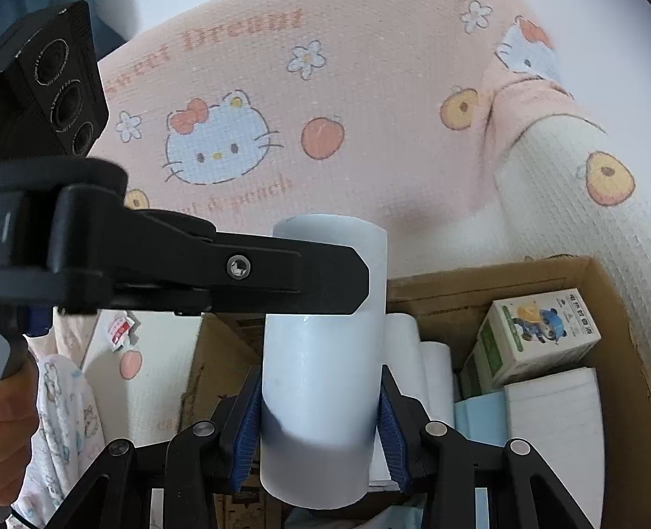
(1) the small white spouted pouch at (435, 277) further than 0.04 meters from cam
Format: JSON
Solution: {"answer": null}
(2) Which object has the greater depth, the spot at (360, 148) or the white-and-green box? Format: JSON
Solution: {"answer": "spot at (360, 148)"}
(3) Compute the depth of the spot at (430, 291) in camera coordinates. I need it in m. Format: JSON
Solution: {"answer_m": 0.182}
(4) what is distance of the pale white roll at (320, 389) to the camera
I need it in m. Format: JSON
Solution: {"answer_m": 0.092}
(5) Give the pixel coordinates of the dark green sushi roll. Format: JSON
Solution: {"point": null}
